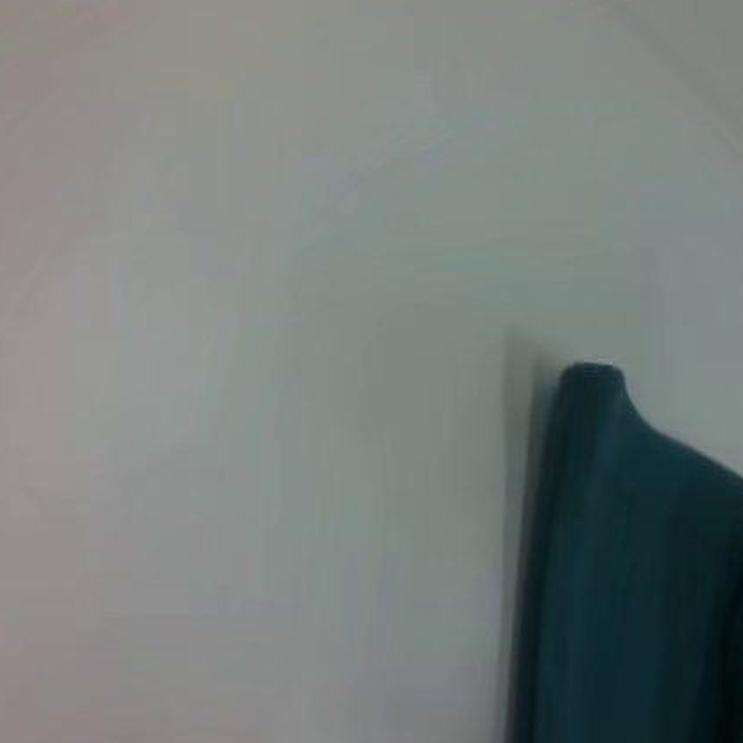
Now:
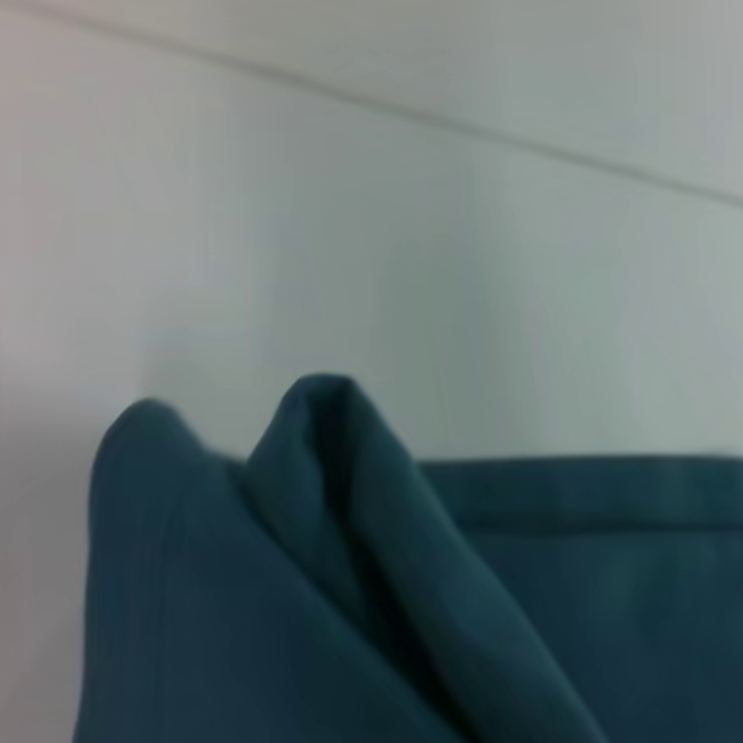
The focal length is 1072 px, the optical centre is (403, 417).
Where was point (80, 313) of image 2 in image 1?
[597, 269]
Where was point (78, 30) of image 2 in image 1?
[640, 19]
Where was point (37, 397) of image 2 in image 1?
[546, 332]
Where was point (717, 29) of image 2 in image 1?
out of view
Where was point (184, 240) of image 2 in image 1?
[696, 251]
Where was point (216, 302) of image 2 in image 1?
[715, 325]
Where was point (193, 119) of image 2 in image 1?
[719, 145]
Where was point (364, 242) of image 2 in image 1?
out of view
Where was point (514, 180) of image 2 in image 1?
out of view
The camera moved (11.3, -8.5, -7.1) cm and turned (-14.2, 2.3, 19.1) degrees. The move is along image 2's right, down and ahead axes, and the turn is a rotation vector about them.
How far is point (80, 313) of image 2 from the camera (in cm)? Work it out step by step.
In image 1: (597, 269)
Lens distortion: small
Corrected for the turn = (597, 269) rotated by (14.2, -2.3, -19.1) degrees = (457, -65)
Disparity in y = -65 - 313 = -378 px
Pixels from centre = -65 - 417 = -482 px
Depth = (focal length · move down - pixels from centre · move ahead) / disparity = (1072 · (-8.5) - (-482) · (-7.1)) / (-378) = (-9112 - 3422.2) / (-378) = -12534.2 / (-378) = 33.2 cm
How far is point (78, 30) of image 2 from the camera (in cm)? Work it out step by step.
In image 1: (640, 19)
Lens distortion: small
Corrected for the turn = (640, 19) rotated by (14.2, -2.3, -19.1) degrees = (416, -373)
Disparity in y = -373 - 30 = -403 px
Pixels from centre = -373 - 417 = -790 px
Depth = (focal length · move down - pixels from centre · move ahead) / disparity = (1072 · (-8.5) - (-790) · (-7.1)) / (-403) = (-9112 - 5609) / (-403) = -14721 / (-403) = 36.5 cm
